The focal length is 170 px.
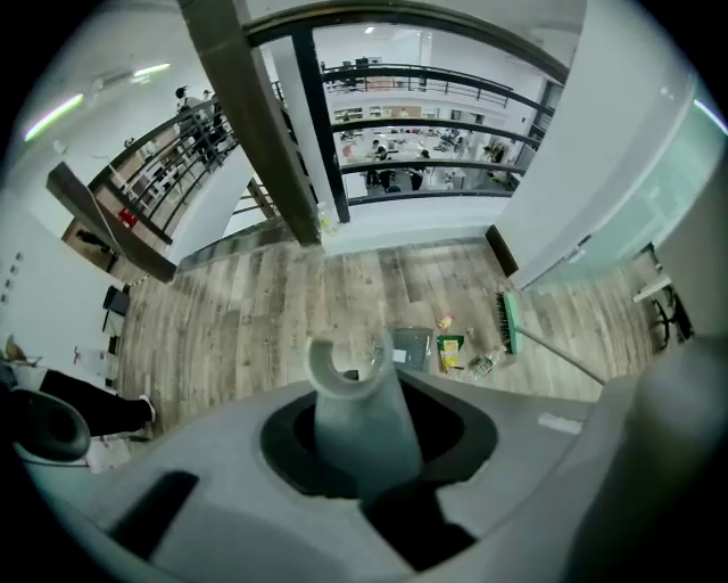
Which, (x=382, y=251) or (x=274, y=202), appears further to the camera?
(x=382, y=251)

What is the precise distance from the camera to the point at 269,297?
0.895 m

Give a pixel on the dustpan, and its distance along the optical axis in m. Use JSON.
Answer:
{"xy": [412, 347], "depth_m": 0.737}

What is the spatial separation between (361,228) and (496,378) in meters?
1.039

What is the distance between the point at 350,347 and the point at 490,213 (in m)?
1.195

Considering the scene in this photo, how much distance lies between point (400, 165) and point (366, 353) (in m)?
0.866

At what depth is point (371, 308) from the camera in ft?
2.749

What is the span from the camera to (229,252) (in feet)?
3.521

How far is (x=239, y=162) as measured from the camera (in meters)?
2.031

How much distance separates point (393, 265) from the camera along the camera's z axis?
36.56 inches

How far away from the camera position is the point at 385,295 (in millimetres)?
860

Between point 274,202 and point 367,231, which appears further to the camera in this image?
point 367,231

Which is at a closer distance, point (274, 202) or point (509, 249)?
point (274, 202)

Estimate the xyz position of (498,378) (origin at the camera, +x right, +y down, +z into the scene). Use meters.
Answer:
(0.619, 0.424, 0.646)

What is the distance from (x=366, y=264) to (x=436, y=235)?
1.466 ft

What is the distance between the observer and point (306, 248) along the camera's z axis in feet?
3.341

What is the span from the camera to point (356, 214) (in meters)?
0.972

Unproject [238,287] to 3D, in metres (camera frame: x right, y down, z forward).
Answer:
(-0.825, -0.013, 0.940)
